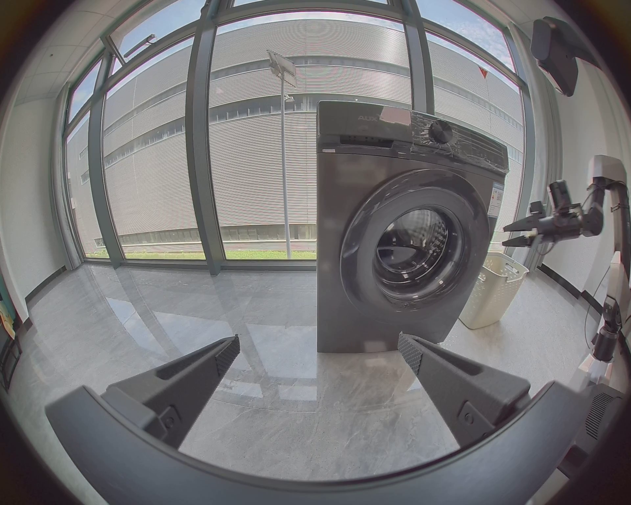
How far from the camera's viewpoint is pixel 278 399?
46.6 cm

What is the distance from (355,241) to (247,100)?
116.0cm

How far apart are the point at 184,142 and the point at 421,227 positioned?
1.48 m

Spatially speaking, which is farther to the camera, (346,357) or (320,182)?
(346,357)

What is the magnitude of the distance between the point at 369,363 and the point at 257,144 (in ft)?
4.40

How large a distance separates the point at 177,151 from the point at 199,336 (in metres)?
1.25

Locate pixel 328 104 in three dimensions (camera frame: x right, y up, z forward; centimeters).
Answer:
(2.8, 31.7, 29.4)

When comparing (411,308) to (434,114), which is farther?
(434,114)

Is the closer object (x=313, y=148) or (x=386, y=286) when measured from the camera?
(x=386, y=286)

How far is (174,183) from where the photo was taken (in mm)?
1024

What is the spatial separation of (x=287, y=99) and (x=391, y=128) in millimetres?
918

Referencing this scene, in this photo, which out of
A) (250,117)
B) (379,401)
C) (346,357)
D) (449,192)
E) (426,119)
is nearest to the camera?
(426,119)

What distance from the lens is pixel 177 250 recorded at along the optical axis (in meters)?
1.29

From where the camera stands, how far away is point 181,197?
107.4cm

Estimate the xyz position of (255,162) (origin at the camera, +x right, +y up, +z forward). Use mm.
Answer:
(-396, 589, 1016)

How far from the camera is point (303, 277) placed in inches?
47.17

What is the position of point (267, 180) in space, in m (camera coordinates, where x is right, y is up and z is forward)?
(-0.323, 0.478, 1.072)

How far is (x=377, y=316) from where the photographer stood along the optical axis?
534 millimetres

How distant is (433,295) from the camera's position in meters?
0.50

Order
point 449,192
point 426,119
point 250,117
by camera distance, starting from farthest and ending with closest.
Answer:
point 250,117 → point 449,192 → point 426,119

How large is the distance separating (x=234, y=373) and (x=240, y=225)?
0.98 meters

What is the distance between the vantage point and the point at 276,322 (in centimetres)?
80.8

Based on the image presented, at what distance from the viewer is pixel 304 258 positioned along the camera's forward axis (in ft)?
4.37
